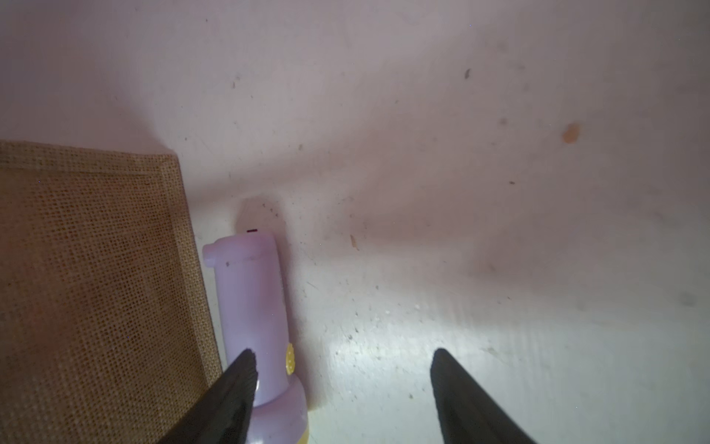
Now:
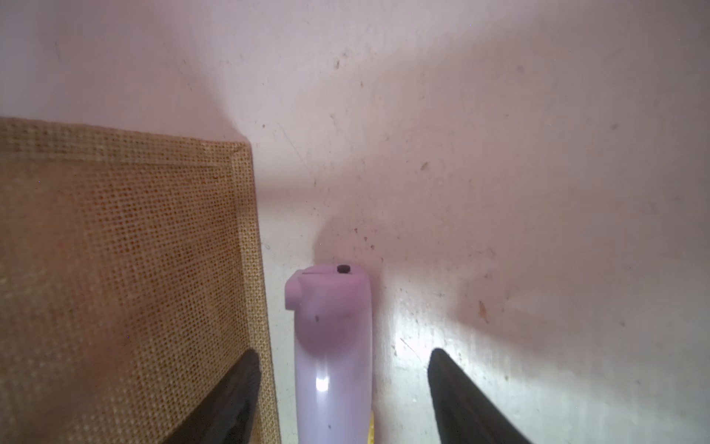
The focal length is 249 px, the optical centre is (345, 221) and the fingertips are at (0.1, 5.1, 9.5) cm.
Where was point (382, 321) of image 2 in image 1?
[292, 273]
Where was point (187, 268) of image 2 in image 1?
[123, 255]
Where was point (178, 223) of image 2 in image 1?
[112, 218]
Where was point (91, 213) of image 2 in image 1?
[33, 208]
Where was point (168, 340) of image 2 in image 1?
[108, 312]
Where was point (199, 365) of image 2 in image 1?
[141, 337]
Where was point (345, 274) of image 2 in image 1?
[252, 232]
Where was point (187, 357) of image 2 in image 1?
[128, 328]
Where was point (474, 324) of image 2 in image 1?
[350, 253]
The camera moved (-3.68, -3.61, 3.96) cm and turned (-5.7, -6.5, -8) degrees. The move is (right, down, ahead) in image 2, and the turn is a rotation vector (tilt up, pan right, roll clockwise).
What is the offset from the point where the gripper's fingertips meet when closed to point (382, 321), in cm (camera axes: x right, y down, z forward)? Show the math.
Match in image 1: (292, 273)
Lens distortion: small
Without the rotation = (292, 273) rotated by (5.7, 6.5, 8) degrees = (317, 241)
Disparity in y = 241 - 321 = -80 px
Pixels from centre = 241 - 221 = 20 px
Depth = (focal length * move down - pixels from centre * move ahead) / disparity = (249 * (-3.61) - 20 * 3.96) / (-80) = (-898.89 - 79.2) / (-80) = -978.09 / (-80) = 12.2 cm
Right of the camera: about 1.8 cm
Down from the camera: about 4.6 cm
From the fingertips = (right, down, depth) - fingertips = (1.8, 4.6, 12.2) - (0.1, 5.1, 9.5) = (1.7, -0.5, 2.7) cm
If I closed now, would that point be between the fingertips? no
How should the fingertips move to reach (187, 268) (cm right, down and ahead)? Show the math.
Match in image 1: (123, 255)
Lens distortion: small
Without the rotation = (123, 255) rotated by (5.7, 6.5, 8) degrees = (169, 202)
Disparity in y = 202 - 268 = -66 px
Pixels from centre = 202 - 221 = -19 px
Depth = (focal length * move down - pixels from centre * move ahead) / disparity = (249 * (-3.61) - (-19) * 3.96) / (-66) = (-898.89 - (-75.24)) / (-66) = -823.65 / (-66) = 12.5 cm
Right of the camera: about -8.0 cm
Down from the camera: about 2.2 cm
From the fingertips = (right, down, depth) - fingertips = (-8.0, 2.2, 12.5) - (0.1, 5.1, 9.5) = (-8.1, -2.9, 3.0) cm
If I closed now, would that point be between the fingertips? no
